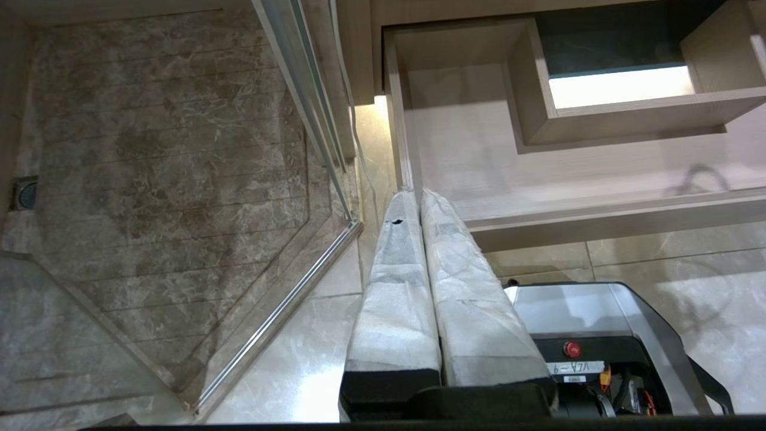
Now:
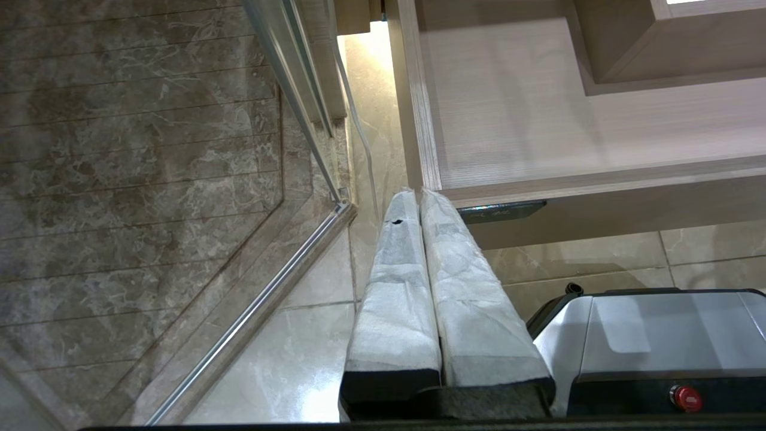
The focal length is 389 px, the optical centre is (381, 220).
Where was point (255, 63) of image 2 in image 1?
[286, 114]
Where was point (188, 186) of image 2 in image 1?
[238, 208]
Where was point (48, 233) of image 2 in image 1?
[136, 243]
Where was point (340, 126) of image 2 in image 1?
[351, 164]
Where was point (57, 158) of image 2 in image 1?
[139, 187]
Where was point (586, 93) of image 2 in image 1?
[518, 152]
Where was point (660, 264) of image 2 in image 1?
[585, 266]
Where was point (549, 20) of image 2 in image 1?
[495, 101]
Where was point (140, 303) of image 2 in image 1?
[206, 294]
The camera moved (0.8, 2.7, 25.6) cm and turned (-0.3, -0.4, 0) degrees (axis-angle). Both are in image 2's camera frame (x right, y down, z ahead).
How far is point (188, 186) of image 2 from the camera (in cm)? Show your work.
Same point in image 1: (238, 208)
Lens distortion: small
With the camera's turn undone = (238, 208) rotated by (0.3, 0.4, 0) degrees = (241, 206)
Shift in x = 241 - 188 = 53 px
Pixels from centre = 241 - 381 = -140 px
Depth = (focal length × move right - pixels from centre × move ahead) / shift = (389 × 0.8 - (-140) × 25.6) / 53 = (311.2 - (-3584)) / 53 = 3895.2 / 53 = 73.5 cm
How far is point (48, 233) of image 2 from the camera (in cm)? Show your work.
Same point in image 1: (136, 243)
Lens distortion: small
With the camera's turn undone = (136, 243) rotated by (0.3, 0.4, 0) degrees = (140, 241)
Shift in x = 140 - 48 = 92 px
Pixels from centre = 140 - 381 = -241 px
Depth = (focal length × move right - pixels from centre × move ahead) / shift = (389 × 0.8 - (-241) × 25.6) / 92 = (311.2 - (-6169.6)) / 92 = 6480.8 / 92 = 70.4 cm
